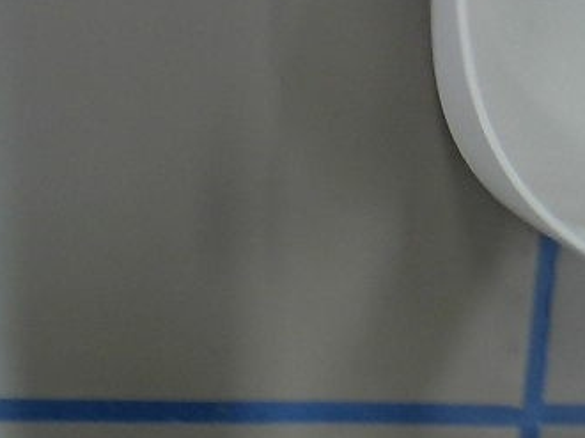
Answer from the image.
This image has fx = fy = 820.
### Less than 70 centimetres from the camera: is that where the surface at (6,4) is?
Yes

### how far the surface at (176,139) from the surface at (185,135)
~0.4 centimetres

### distance the surface at (6,4) and the surface at (54,55)
It comes to 2.6 centimetres.

### Now find how far the surface at (194,128) is from the surface at (82,387).
Best guess: 11.4 centimetres.

### Tell me the distance from the camera to the surface at (82,387).
Depth: 32.5 centimetres.

### Looking at this photo, what's the depth of the surface at (54,55)?
Estimated at 32.0 centimetres.

### Depth of the surface at (328,220) from the viewer?
34.4 centimetres or so.

